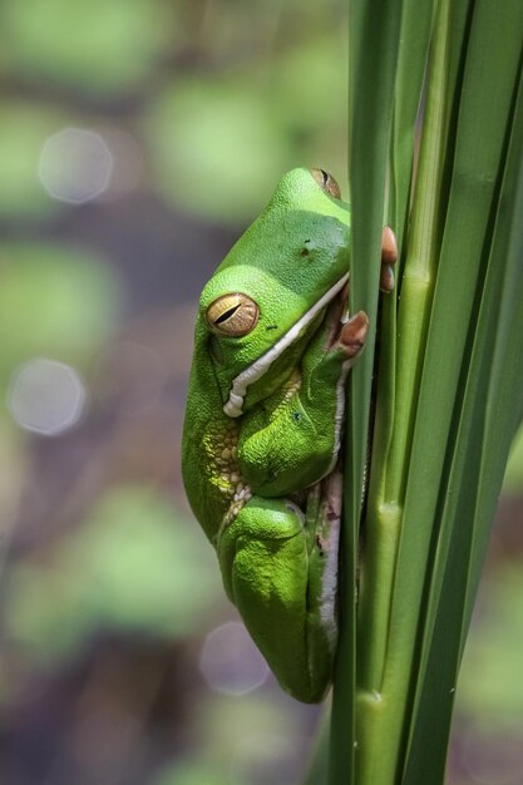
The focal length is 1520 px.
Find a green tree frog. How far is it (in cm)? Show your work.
Position in the image: (276, 424)
Opposite edges: (284, 687), (291, 172)
Size in pixels = √((291 − 284)² + (687 − 172)²) = 515 px
True size ≈ 7.2 cm
Depth = focal length × true size ÷ size in pixels = 1520 × 7.2 ÷ 515 = 21.3 cm
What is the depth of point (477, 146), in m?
0.157
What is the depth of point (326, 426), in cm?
20.5
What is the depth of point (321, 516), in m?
0.209
